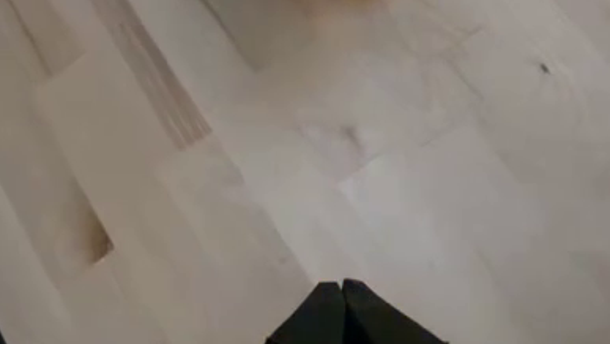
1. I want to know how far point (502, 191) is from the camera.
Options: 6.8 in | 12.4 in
12.4 in
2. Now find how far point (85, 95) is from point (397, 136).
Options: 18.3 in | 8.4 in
8.4 in
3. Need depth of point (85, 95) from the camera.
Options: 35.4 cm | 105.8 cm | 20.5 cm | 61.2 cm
35.4 cm
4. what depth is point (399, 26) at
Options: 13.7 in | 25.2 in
13.7 in
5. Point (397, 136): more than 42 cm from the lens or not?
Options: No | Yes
No
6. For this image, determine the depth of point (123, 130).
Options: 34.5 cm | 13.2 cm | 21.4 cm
34.5 cm
